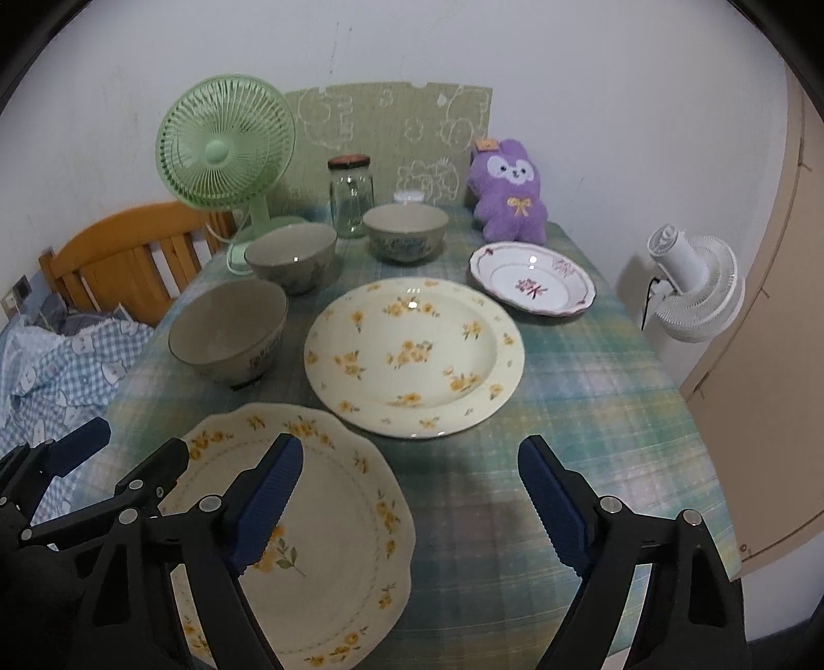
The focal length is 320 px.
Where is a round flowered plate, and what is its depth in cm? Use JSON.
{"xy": [410, 356], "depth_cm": 31.5}
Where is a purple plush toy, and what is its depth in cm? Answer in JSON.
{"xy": [504, 182], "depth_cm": 46.9}
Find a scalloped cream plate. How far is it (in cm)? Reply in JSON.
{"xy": [327, 589], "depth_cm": 16.0}
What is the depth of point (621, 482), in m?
0.216
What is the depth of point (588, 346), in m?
0.335
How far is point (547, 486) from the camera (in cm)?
8.7
